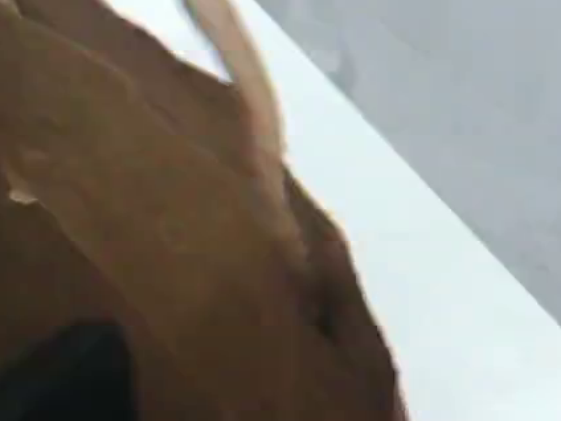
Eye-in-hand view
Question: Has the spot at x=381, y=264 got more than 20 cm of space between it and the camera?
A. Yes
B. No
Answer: A. Yes

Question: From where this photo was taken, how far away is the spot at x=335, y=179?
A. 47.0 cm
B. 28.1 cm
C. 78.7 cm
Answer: A. 47.0 cm

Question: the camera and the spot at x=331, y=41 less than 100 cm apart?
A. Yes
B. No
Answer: B. No

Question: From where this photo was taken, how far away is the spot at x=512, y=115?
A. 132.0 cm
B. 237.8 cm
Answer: A. 132.0 cm

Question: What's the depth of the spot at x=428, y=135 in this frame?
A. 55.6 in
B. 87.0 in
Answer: A. 55.6 in

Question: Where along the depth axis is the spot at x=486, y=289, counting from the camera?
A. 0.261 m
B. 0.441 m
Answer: B. 0.441 m

